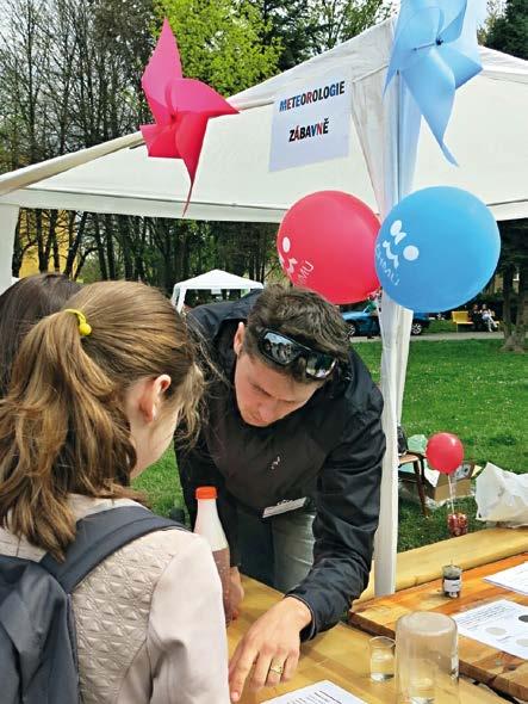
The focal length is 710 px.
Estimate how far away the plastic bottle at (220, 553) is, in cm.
176.5
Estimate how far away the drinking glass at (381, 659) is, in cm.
160.4
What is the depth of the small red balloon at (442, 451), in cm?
384.4
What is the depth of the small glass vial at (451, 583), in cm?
206.8
